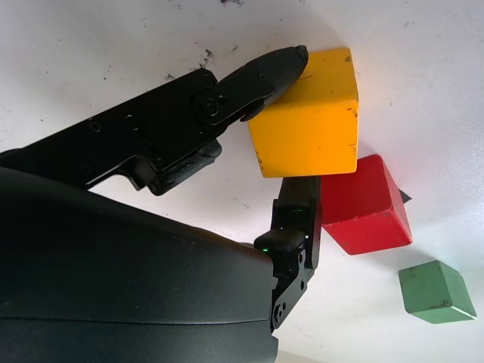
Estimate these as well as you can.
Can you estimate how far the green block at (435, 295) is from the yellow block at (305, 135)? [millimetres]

259 millimetres

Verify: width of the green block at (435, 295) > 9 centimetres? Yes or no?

no

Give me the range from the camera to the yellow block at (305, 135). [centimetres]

13.4 centimetres

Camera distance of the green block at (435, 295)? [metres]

0.290 metres

